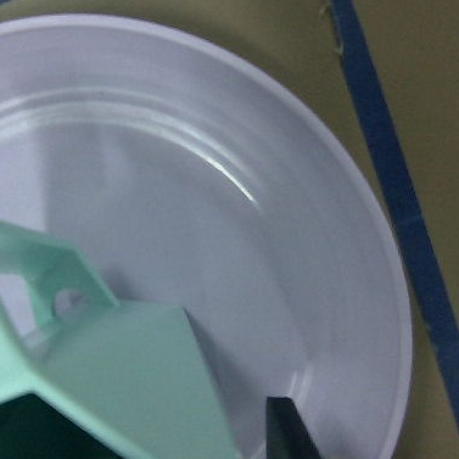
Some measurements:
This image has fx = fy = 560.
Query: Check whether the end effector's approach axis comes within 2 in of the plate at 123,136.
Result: no
